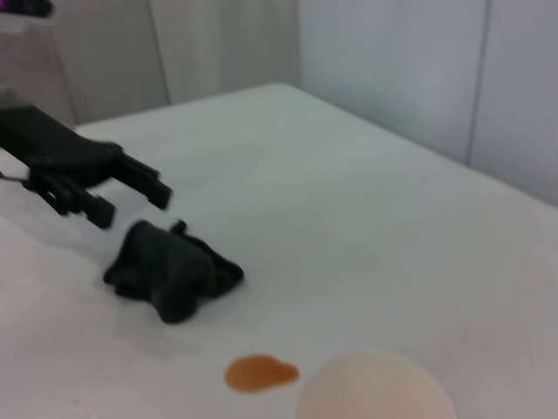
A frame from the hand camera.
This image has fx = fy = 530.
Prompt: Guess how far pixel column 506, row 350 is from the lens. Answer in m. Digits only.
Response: 0.365

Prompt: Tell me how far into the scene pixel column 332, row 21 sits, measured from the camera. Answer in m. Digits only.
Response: 0.791

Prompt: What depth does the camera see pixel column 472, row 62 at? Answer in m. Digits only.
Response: 0.584

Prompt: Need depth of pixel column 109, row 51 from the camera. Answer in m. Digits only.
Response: 1.328

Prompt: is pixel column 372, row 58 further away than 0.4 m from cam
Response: Yep.

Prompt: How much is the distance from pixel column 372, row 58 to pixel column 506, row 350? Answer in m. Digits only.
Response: 0.478

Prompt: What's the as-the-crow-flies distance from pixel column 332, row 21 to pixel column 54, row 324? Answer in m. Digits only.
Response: 0.586

